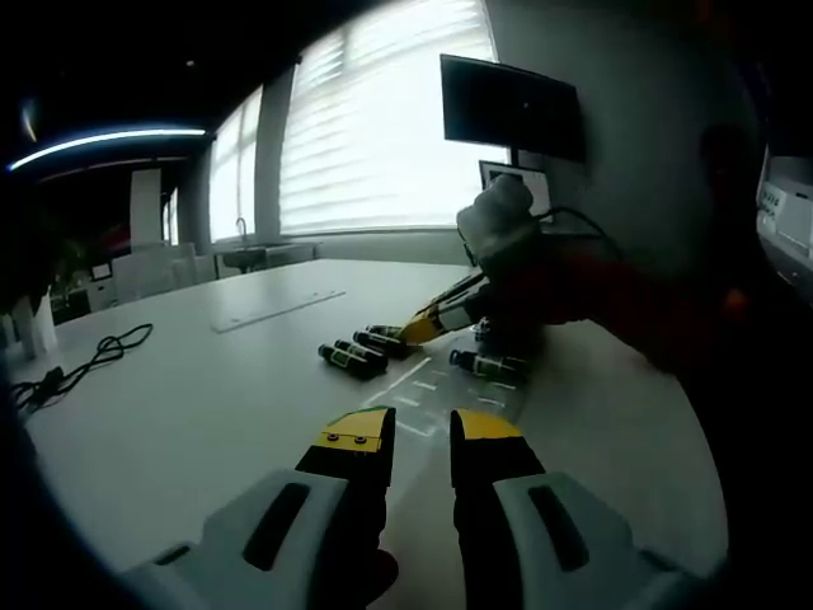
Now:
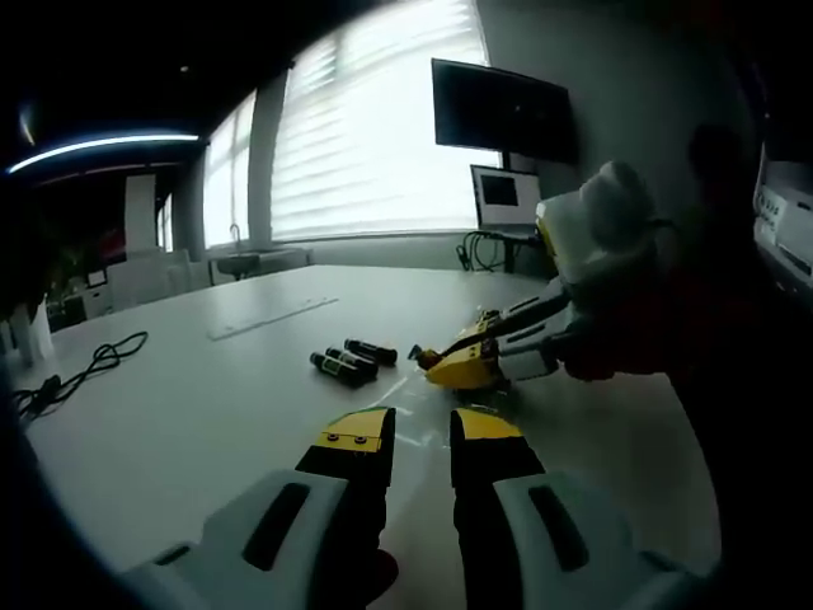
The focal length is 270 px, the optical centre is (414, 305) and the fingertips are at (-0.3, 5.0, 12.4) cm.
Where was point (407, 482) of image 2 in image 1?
[409, 472]
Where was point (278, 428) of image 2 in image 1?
[285, 421]
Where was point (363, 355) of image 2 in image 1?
[373, 347]
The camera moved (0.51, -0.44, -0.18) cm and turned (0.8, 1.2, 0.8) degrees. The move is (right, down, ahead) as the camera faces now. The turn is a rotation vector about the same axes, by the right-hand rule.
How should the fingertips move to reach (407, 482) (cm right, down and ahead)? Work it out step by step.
Match in image 1: (409, 472)
Lens distortion: too large to triangulate
Depth by eye ≈ 14.8 cm
Right of the camera ≈ -0.5 cm
Down from the camera ≈ 11.5 cm
From the fingertips = (right, down, depth) - fingertips = (-0.5, 11.5, 14.8) - (-0.3, 5.0, 12.4) = (-0.2, 6.5, 2.4) cm
Would the fingertips close on that exact spot? no
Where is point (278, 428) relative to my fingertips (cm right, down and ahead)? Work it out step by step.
Match in image 1: (285, 421)
Lens distortion: too large to triangulate
Depth by eye ≈ 20.8 cm
Right of the camera ≈ -12.6 cm
Down from the camera ≈ 11.4 cm
From the fingertips = (right, down, depth) - fingertips = (-12.6, 11.4, 20.8) - (-0.3, 5.0, 12.4) = (-12.3, 6.4, 8.4) cm
Would the fingertips close on that exact spot? no
